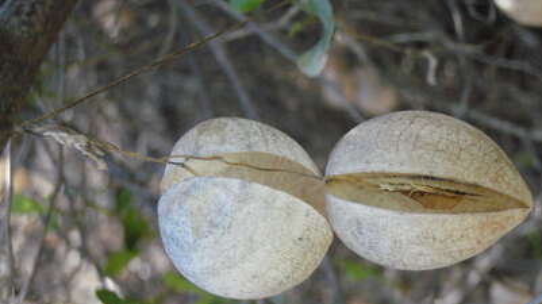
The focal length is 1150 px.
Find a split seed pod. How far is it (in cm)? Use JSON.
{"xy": [421, 189], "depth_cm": 29.5}
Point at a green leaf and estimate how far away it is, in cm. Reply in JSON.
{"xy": [323, 43], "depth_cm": 34.6}
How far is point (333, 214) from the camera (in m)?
0.300
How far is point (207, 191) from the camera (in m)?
0.290
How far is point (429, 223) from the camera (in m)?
0.288
